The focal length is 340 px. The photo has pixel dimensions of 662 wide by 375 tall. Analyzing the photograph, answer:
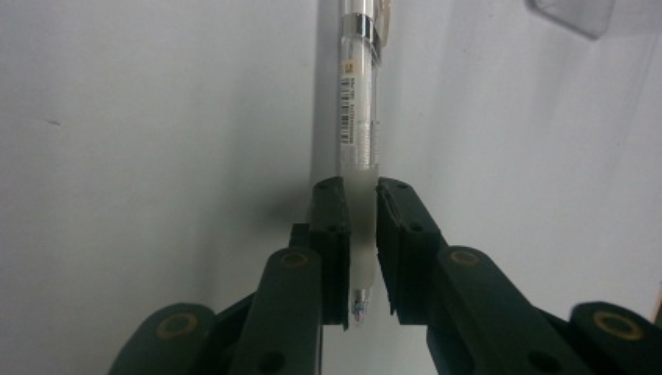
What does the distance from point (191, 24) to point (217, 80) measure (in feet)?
0.049

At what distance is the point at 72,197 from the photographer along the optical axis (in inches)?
3.38

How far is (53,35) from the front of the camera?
7.7 centimetres

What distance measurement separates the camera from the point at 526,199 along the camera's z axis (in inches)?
6.40

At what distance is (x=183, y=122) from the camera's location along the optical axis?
93mm

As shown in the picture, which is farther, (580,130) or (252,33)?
(580,130)

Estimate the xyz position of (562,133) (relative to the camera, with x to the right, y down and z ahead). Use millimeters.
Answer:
(112, -26, 163)

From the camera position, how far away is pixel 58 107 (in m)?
0.080

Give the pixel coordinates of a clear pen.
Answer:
(356,117)

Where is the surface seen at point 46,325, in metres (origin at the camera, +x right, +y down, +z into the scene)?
(-0.076, 0.037, 0.090)

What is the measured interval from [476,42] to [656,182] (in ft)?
0.587

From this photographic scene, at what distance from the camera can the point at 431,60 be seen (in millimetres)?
121

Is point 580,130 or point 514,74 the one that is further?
point 580,130

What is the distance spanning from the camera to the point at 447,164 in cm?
13.6

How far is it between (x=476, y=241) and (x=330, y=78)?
0.101m

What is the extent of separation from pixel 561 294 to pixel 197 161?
212 mm

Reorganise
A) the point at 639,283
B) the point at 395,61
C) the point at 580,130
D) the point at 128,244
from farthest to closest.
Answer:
the point at 639,283 > the point at 580,130 > the point at 395,61 > the point at 128,244

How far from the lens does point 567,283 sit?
0.646 ft
